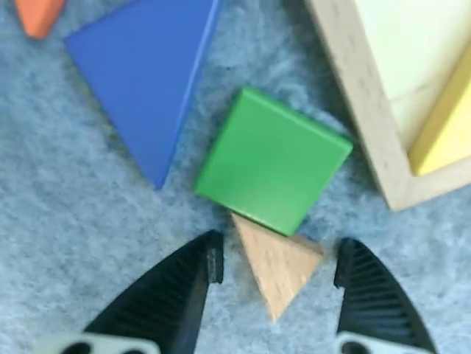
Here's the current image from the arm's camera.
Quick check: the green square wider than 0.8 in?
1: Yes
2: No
1
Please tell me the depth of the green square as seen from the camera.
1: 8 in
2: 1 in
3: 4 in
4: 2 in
3
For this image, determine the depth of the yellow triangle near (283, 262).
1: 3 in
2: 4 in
2
